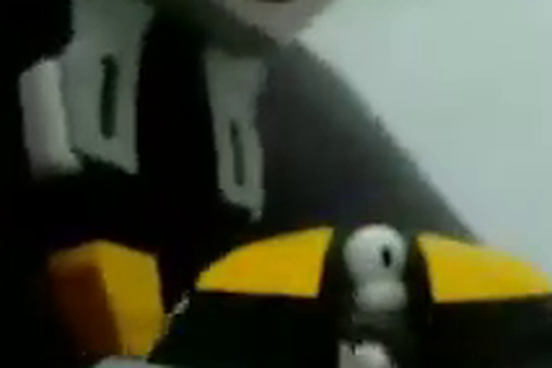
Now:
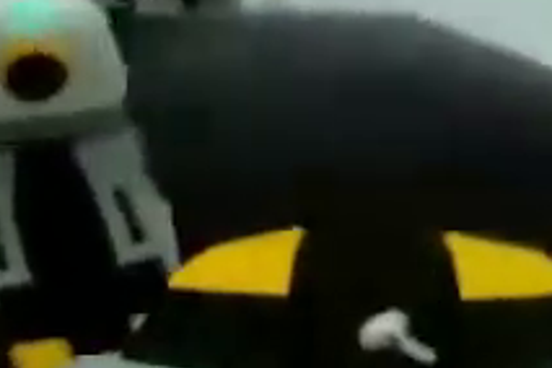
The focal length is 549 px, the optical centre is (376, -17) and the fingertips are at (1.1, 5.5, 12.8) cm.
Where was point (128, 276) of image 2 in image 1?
[226, 212]
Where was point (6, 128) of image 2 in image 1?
out of view
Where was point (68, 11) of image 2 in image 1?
out of view
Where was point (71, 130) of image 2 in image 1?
[221, 32]
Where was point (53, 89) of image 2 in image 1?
out of view
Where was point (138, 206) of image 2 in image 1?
[245, 148]
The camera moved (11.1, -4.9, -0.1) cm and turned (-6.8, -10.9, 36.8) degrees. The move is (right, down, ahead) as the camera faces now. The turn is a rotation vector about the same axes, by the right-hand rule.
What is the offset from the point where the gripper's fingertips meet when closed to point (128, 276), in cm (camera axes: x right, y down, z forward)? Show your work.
Same point in image 1: (226, 212)
Lens distortion: too large to triangulate
Estimated depth ≈ 16.5 cm
Right of the camera ≈ -9.1 cm
Down from the camera ≈ 10.7 cm
From the fingertips = (right, down, depth) - fingertips = (-9.1, 10.7, 16.5) - (1.1, 5.5, 12.8) = (-10.2, 5.2, 3.7) cm
Between the fingers? no
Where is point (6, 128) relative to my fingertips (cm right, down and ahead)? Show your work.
Same point in image 1: out of view, so can't triangulate
Estimated depth ≈ 16.6 cm
Right of the camera ≈ -13.8 cm
Down from the camera ≈ 5.4 cm
From the fingertips = (right, down, depth) - fingertips = (-13.8, 5.4, 16.6) - (1.1, 5.5, 12.8) = (-14.9, -0.1, 3.8) cm
Between the fingers? no
